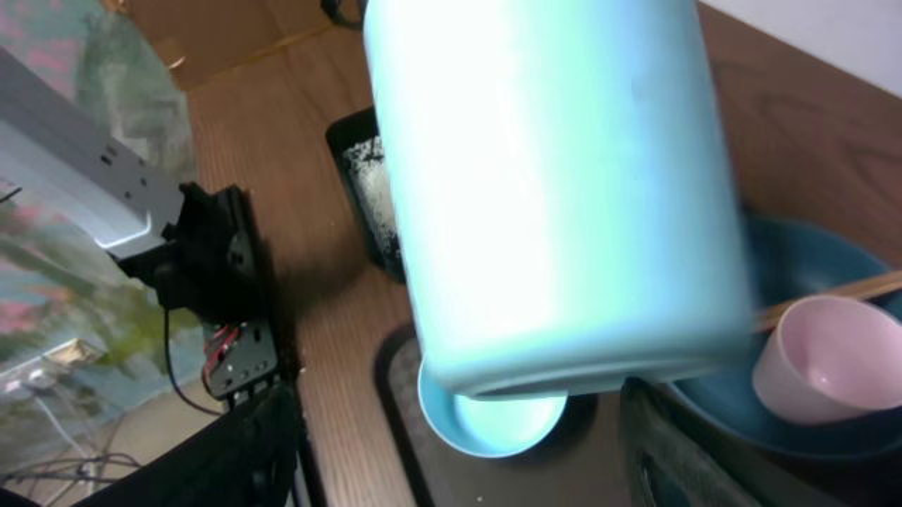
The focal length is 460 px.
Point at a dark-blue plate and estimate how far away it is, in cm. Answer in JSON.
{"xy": [806, 261], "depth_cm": 39.2}
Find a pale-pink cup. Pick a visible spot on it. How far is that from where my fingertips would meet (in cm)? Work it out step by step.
Where the fingertips would meet: at (445, 419), depth ≈ 9.5 cm
Pale-pink cup: at (828, 368), depth ≈ 31.6 cm
Ahead = object depth - fingertip depth = 31.6 - 9.5 = 22.1 cm
Right of the fingertips ≈ 26.6 cm
Down from the fingertips ≈ 4.7 cm
Straight-line distance = √(ahead² + right² + down²) = √(22.1² + 26.6² + 4.7²) = 34.9 cm
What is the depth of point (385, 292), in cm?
49.2
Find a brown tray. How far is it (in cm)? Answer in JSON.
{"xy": [568, 472], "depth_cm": 35.6}
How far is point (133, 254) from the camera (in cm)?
36.2
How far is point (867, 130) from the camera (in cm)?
49.2
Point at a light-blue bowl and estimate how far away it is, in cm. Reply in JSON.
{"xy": [493, 428], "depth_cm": 38.3}
